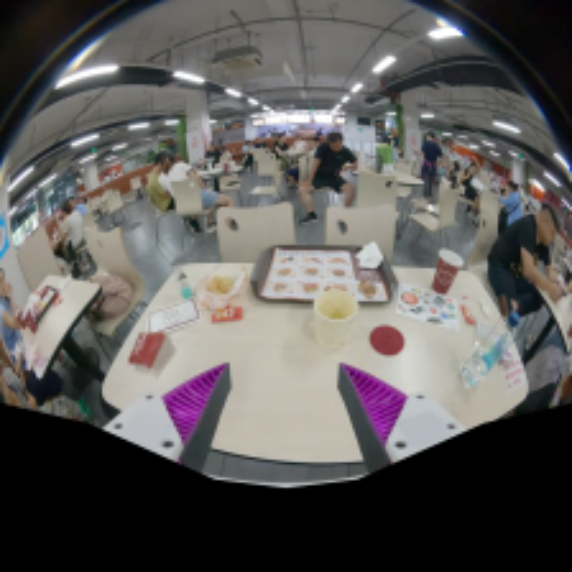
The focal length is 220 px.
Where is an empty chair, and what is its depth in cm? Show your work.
Location: (256, 228)
Endpoints: (217, 236), (293, 230)
Size in the image = sqrt((293 - 217)^2 + (236 - 230)^2) = 76 px
True size ≈ 34.9 cm
Depth = focal length * true size / size in the image = 220 * 34.9 / 76 = 101.0 cm
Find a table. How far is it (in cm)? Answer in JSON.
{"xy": [269, 358], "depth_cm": 47.1}
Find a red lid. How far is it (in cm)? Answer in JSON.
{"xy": [386, 338], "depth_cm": 49.0}
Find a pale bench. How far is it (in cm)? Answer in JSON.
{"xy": [282, 384], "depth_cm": 42.1}
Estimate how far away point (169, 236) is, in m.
2.92
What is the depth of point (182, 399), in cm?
9.2
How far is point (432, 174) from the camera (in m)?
3.22
